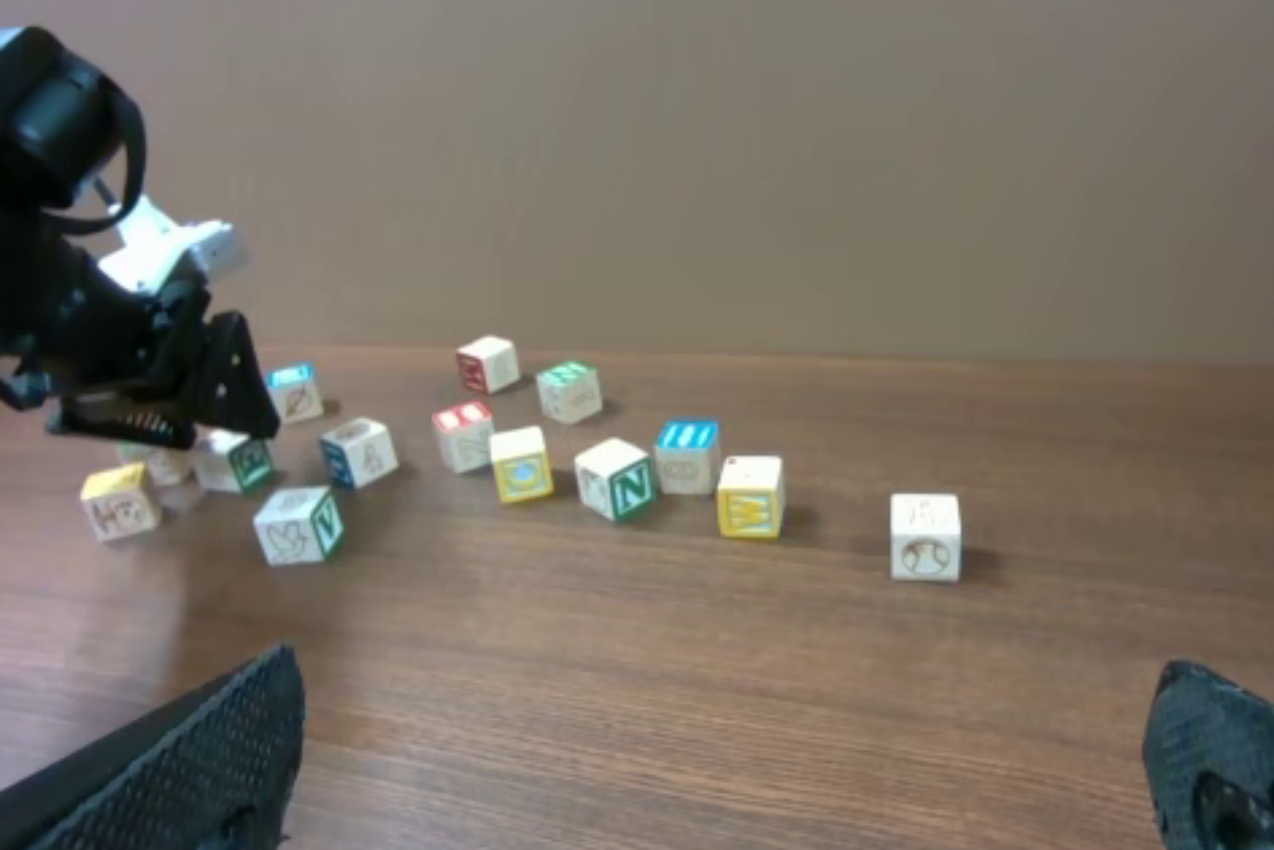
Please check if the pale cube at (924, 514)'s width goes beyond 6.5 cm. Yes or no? no
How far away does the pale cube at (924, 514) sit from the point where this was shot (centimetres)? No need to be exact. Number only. 40
